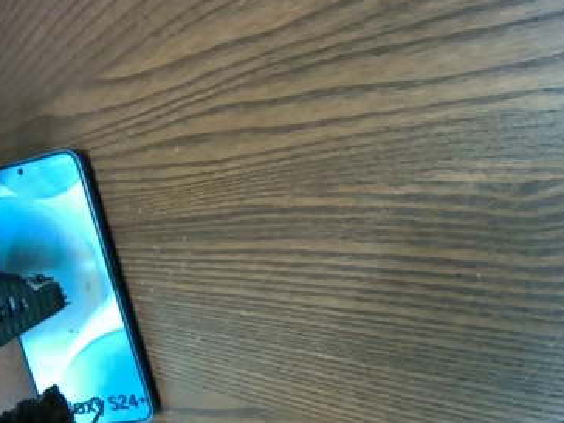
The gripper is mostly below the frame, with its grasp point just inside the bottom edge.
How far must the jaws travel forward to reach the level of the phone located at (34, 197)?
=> Approximately 18.4 cm.
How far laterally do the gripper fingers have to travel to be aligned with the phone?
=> 16.5 cm left.
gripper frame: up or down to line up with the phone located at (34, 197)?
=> Down.
